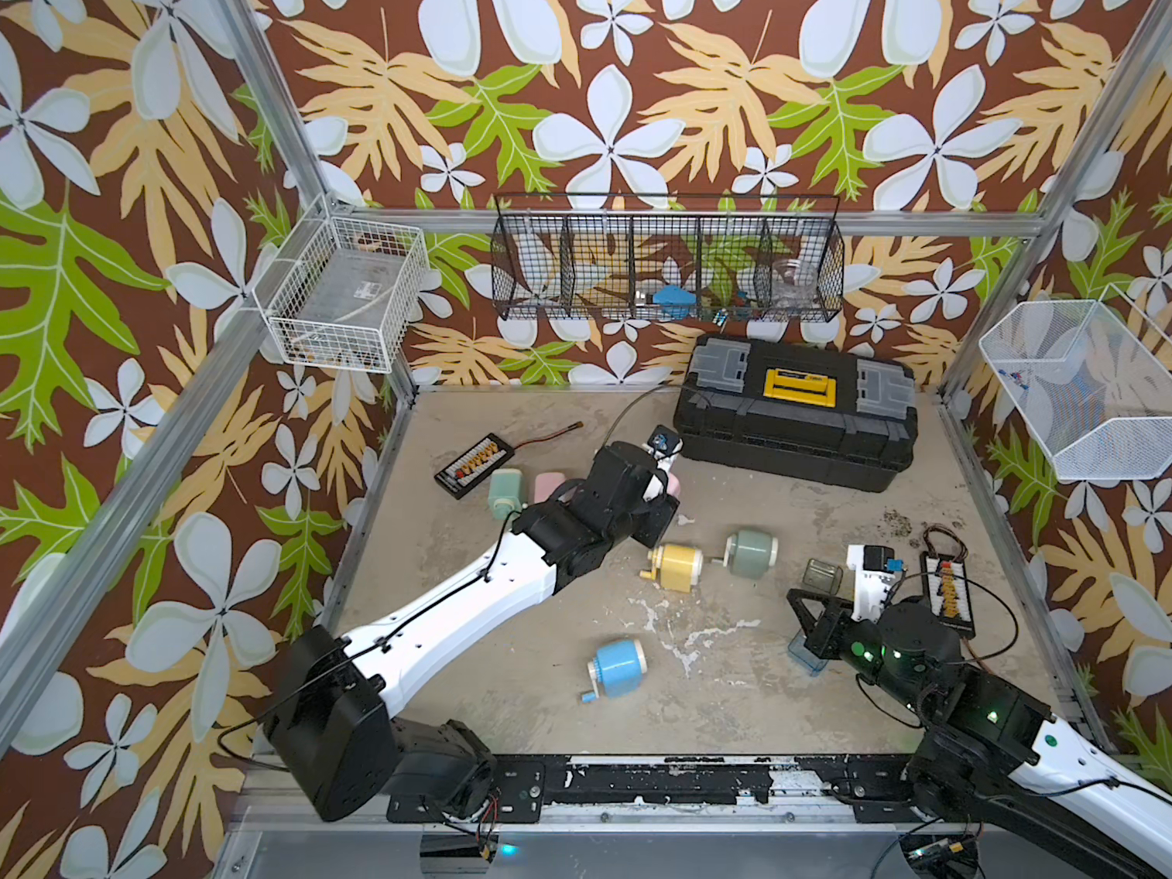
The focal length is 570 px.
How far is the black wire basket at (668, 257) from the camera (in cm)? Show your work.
Endpoints: (667, 319), (668, 195)
True span ≈ 20.8 cm
Span in the image = √((668 − 667)² + (319 − 195)²) = 124 px
Depth = focal length × true span / span in the image = 570 × 20.8 / 124 = 95.6 cm
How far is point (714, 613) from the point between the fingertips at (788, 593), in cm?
19.5
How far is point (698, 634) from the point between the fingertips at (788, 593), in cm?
20.1
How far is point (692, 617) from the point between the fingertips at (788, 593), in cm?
20.9
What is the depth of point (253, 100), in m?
0.789
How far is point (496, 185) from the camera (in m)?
0.919
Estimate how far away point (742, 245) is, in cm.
96.7
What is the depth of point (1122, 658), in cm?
80.3
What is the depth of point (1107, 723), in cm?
84.4
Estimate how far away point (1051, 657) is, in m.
0.904
